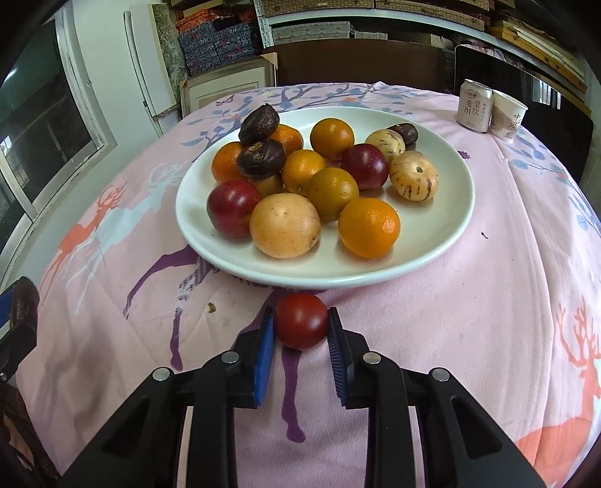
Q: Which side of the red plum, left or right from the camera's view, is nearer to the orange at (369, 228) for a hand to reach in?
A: Right.
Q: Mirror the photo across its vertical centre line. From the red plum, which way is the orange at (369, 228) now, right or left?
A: Left.
